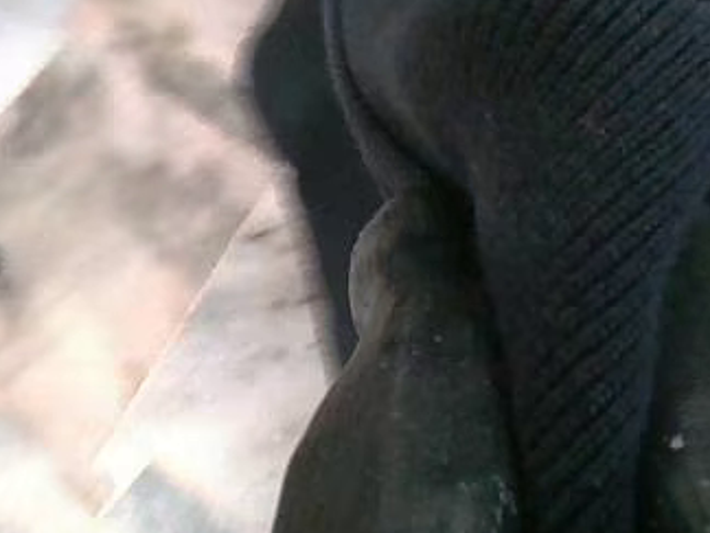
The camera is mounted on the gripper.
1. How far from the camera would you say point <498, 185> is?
6.1cm
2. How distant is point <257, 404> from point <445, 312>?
75.9cm
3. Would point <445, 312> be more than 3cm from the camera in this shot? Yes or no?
yes
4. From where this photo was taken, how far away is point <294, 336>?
83.1cm
